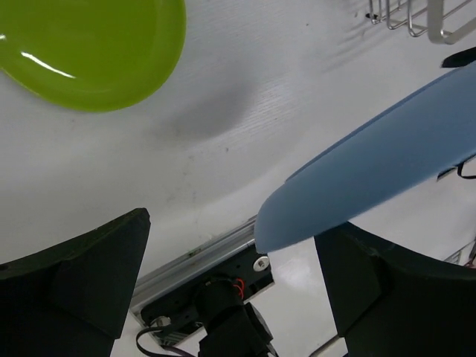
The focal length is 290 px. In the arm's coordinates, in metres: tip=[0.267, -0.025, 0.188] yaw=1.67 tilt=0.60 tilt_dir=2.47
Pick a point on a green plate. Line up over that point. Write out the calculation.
Green plate: at (88, 55)
Spot straight below the gripper: (158, 126)
Gap right in the picture ≈ -0.050 m
Gap up in the picture ≈ 0.069 m
Picture right, in the arm's axes = (cos(yaw), sin(yaw)) = (cos(1.67), sin(1.67)) = (-0.099, 0.995)
Picture up, in the arm's axes = (-sin(yaw), cos(yaw)) = (-0.995, -0.099)
Move = gap right * picture right + gap up * picture up = -0.050 * (-0.099, 0.995) + 0.069 * (-0.995, -0.099) = (-0.064, -0.057) m
New position = tip + move = (0.267, -0.025) + (-0.064, -0.057) = (0.203, -0.082) m
Distance to move = sqrt((-0.064)^2 + (-0.057)^2) = 0.086 m
Already lined up (within 0.02 m)? 0.086 >= 0.02, so no
